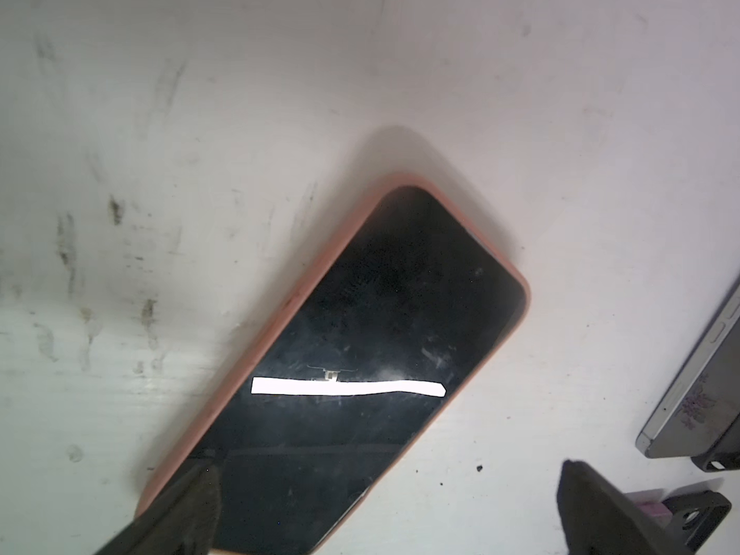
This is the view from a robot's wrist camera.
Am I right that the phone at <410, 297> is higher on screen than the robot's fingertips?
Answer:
Yes
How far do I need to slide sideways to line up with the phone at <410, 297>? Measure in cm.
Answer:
right by 0.8
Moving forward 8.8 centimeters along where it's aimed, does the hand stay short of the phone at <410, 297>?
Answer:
No
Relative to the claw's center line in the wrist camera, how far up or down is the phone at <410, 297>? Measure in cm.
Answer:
up by 3.1
